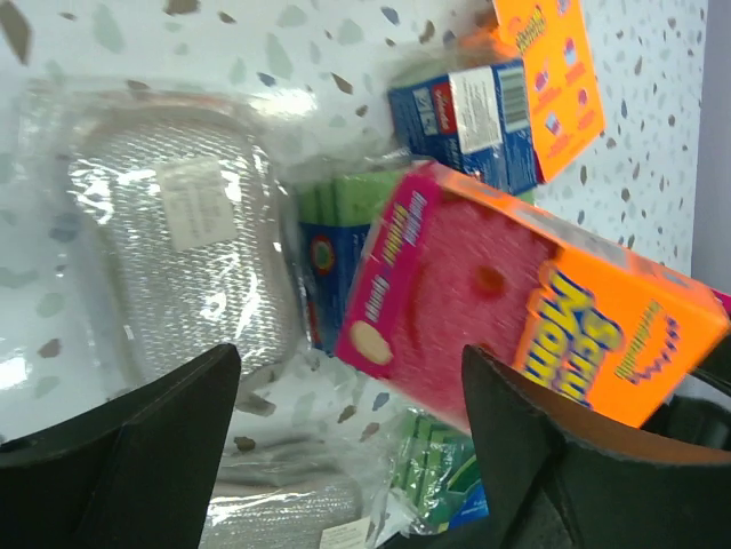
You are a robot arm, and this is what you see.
Sideways adjustment for the orange pack at x=546, y=31 (m)? Count right as positive.

0.15

How far into the scene is the orange pack at x=546, y=31, counting from the camera (m)?

0.35

